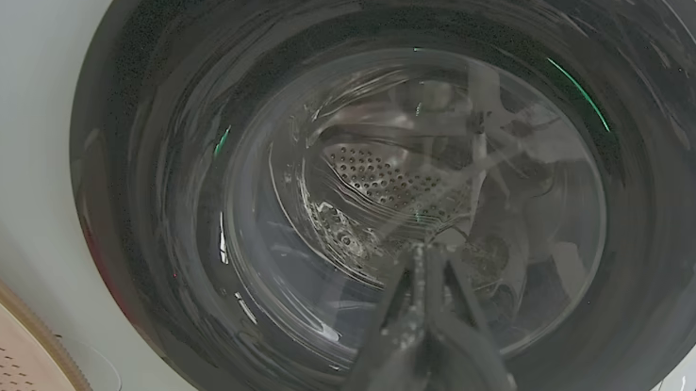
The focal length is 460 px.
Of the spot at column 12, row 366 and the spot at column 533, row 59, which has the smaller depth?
spot at column 533, row 59
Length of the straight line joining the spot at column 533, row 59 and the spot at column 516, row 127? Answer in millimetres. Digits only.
68
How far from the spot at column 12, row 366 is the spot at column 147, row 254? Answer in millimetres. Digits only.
222
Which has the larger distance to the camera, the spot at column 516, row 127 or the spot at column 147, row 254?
spot at column 147, row 254
